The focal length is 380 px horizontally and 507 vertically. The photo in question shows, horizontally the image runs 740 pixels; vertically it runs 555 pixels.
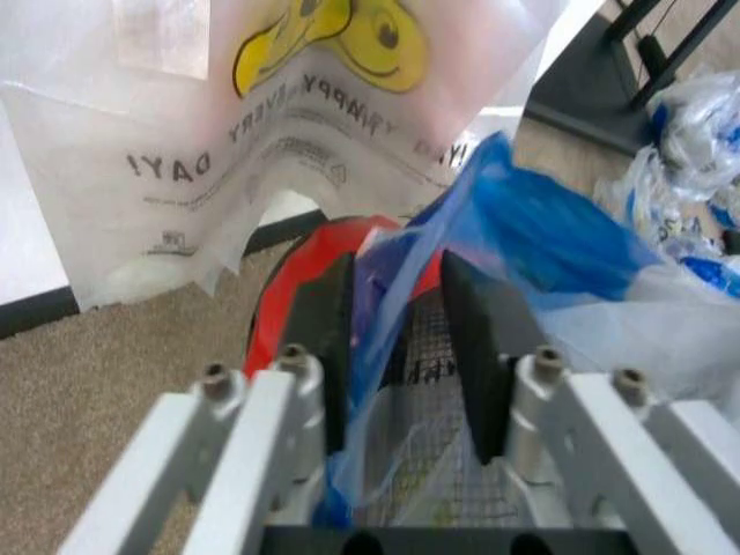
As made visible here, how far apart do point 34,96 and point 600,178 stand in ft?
4.085

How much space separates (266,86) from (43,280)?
0.314m

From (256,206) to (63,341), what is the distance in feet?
0.938

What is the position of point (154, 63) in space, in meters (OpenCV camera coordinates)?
(-0.109, -0.086, 0.193)

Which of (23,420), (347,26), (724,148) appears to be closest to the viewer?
(347,26)

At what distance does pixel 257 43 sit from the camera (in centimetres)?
21.3

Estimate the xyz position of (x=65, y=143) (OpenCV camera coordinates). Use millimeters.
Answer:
(-164, -58, 205)

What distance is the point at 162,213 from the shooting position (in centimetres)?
26.3

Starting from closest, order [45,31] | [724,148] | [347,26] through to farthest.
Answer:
[45,31]
[347,26]
[724,148]

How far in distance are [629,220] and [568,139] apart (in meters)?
0.243

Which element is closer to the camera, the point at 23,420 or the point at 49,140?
the point at 49,140

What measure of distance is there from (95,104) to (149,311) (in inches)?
14.03

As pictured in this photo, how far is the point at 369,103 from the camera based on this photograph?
0.313 m

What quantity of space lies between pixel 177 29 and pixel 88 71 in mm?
46

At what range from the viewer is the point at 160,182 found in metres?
0.242

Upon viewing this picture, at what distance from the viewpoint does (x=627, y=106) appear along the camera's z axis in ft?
3.860

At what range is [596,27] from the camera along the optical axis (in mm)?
1259

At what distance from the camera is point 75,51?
0.178m

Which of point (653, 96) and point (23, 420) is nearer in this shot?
point (23, 420)

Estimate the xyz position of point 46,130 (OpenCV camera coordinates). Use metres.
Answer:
(-0.168, -0.061, 0.197)

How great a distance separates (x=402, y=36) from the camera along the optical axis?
0.875ft

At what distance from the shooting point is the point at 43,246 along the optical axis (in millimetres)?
354
